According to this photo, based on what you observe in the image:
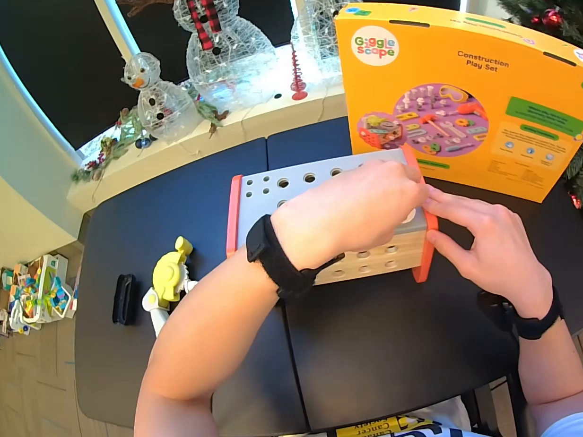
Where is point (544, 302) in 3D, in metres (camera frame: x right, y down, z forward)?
(0.249, 0.088, 0.200)

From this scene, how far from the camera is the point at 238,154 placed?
2.224 feet

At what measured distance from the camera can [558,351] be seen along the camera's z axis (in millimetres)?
194

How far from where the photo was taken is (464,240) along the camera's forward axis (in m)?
0.263

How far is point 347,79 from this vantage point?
395 millimetres

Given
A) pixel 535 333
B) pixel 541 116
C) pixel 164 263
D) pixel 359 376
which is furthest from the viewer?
pixel 164 263

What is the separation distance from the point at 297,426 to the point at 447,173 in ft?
1.651

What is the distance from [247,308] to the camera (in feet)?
0.739

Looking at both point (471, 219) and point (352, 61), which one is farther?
point (352, 61)

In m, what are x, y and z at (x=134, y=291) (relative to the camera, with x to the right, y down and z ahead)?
(-0.354, 0.154, 0.560)

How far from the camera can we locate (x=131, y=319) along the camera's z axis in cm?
52.5

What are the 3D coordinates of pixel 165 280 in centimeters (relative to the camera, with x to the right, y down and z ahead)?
(-24.1, 11.2, 50.3)

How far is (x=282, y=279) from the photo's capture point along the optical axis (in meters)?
0.224

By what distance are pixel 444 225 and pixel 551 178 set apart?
299 mm

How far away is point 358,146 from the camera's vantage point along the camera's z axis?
510mm

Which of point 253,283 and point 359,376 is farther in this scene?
point 359,376

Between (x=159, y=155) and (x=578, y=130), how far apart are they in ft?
5.573

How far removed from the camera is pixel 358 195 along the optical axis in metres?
0.222

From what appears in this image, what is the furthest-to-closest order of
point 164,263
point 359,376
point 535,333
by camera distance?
1. point 164,263
2. point 359,376
3. point 535,333

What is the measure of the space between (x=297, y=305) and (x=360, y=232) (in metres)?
0.275

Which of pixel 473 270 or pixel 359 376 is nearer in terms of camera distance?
pixel 473 270

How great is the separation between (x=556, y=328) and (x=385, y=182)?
251 mm

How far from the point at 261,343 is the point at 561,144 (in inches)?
22.83
